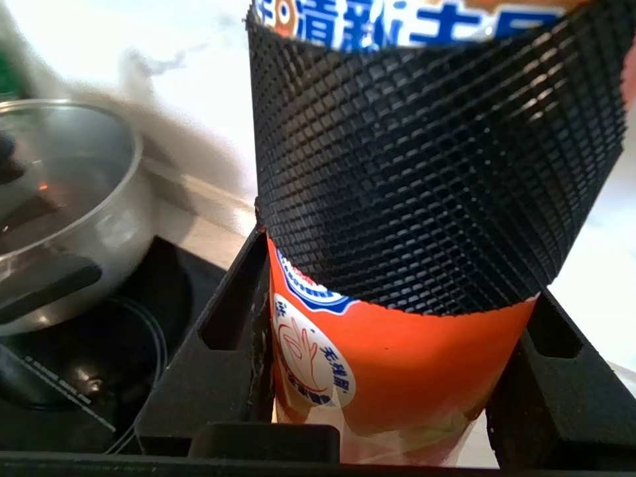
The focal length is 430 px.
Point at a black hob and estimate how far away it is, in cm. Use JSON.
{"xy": [43, 389], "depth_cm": 38.5}
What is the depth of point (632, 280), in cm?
34.0
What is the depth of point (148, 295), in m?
0.46
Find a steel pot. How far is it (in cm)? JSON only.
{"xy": [34, 212], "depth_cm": 45.9}
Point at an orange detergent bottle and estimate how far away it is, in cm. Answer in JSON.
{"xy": [387, 373], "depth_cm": 7.7}
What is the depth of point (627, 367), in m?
0.38
